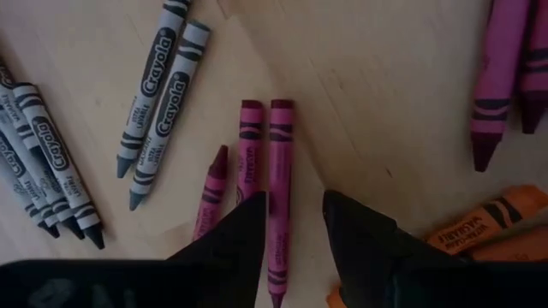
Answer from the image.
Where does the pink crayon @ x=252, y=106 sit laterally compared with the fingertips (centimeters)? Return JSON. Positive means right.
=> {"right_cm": -2}
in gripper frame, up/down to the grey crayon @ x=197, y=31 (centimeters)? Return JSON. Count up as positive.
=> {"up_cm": 6}
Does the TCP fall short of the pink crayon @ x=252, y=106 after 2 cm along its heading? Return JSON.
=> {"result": false}
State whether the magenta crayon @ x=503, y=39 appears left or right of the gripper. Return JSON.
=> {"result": "right"}
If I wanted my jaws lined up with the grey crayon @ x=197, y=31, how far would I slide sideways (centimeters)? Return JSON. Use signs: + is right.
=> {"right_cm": -4}
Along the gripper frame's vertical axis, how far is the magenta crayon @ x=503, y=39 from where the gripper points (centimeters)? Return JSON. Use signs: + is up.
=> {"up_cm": 6}
